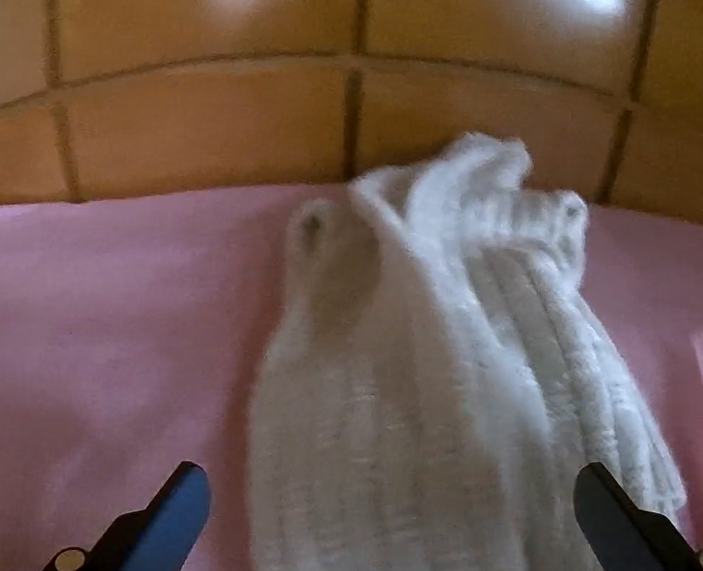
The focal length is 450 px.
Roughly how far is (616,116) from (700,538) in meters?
0.46

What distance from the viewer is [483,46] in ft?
1.33

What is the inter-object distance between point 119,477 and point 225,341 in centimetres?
11.7

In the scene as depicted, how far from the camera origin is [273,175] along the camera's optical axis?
0.49 metres

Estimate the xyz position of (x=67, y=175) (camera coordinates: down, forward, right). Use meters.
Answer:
(-0.147, 0.469, -0.356)

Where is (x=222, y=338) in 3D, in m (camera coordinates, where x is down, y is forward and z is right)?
(0.034, 0.294, -0.088)

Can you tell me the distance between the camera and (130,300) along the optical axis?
1.082 ft

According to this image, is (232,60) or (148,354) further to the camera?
(232,60)

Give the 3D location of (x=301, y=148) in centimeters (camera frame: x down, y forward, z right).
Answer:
(-14.9, 46.9, -5.5)

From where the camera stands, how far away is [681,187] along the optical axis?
0.49m

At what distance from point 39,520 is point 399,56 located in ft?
1.57

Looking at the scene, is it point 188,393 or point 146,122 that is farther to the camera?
point 146,122

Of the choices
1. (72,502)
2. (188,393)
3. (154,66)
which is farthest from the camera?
(154,66)

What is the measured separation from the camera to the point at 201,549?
17.0 cm

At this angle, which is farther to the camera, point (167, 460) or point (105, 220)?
point (105, 220)

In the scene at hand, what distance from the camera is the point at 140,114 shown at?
43.8 cm

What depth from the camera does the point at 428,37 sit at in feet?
1.31

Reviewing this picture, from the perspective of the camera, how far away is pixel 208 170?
0.48 m

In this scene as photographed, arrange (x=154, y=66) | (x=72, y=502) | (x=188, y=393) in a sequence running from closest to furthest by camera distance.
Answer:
(x=72, y=502) → (x=188, y=393) → (x=154, y=66)

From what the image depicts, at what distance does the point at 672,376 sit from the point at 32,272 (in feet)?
1.87

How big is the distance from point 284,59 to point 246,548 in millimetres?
424

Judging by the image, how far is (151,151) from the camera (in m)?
0.46

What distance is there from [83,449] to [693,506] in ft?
1.16
